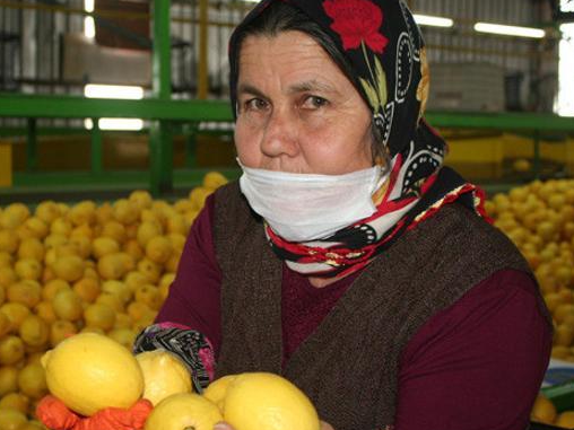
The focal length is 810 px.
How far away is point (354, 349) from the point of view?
4.61 feet

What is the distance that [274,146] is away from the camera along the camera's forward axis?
1330 millimetres

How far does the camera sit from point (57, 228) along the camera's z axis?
3.11 m

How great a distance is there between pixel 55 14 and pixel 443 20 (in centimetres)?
782

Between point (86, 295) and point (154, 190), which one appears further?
point (154, 190)

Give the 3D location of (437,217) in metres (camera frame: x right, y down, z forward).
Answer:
(0.27, 0.00, 1.46)

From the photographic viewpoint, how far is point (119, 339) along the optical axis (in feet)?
8.37

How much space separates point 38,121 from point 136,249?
29.2 feet

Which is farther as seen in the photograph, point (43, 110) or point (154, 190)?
point (154, 190)

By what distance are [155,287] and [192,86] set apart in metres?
13.1

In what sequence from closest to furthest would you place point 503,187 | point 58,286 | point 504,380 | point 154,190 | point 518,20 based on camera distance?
point 504,380, point 58,286, point 154,190, point 503,187, point 518,20

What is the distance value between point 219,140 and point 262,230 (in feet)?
27.0

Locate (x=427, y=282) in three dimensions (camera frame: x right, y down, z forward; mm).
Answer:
(236, 114, 1369)

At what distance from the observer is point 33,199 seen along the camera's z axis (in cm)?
390

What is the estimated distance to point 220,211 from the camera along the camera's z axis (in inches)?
68.9

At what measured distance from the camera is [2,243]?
294 cm

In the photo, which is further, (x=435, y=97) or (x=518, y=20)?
(x=518, y=20)

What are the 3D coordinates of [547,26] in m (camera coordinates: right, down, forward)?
(3.82, -2.77, 12.09)

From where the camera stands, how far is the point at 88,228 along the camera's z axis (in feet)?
10.5

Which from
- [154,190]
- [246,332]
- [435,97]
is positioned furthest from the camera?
[435,97]

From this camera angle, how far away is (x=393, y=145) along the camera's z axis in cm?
139

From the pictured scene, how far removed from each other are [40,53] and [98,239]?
44.8ft

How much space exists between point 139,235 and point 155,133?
0.62m
